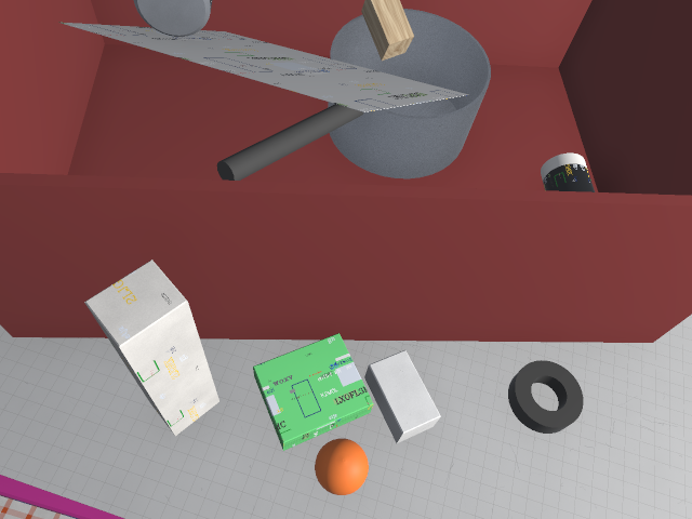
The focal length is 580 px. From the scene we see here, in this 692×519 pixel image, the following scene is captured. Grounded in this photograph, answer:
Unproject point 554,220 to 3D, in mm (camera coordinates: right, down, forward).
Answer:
(137, -26, 381)

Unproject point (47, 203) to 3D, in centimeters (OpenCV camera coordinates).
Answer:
(-18.1, -3.4, 35.1)

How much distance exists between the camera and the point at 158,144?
640mm

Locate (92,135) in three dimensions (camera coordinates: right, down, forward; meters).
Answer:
(-0.280, -0.137, 0.638)

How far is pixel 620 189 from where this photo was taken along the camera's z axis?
0.615 m

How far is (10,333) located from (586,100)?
661 mm

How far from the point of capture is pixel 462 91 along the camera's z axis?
681 millimetres

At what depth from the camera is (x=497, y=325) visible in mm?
523

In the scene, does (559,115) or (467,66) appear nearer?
(467,66)

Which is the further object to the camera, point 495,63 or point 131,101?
point 495,63

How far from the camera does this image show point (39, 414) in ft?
1.582

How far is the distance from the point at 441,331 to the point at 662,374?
0.718 feet

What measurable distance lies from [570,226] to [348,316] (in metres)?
0.197

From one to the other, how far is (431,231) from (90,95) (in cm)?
48.2

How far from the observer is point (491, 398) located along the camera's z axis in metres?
0.524

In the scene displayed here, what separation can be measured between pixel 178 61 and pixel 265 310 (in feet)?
1.285

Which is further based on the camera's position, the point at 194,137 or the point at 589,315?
the point at 194,137

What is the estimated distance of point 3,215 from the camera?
36.0 cm

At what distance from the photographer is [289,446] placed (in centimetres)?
47.7

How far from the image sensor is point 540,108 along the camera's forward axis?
72.3cm

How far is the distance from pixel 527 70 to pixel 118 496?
0.674 m

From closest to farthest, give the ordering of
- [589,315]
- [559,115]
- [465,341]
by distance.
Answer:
[589,315]
[465,341]
[559,115]

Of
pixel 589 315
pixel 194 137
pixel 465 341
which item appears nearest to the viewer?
pixel 589 315
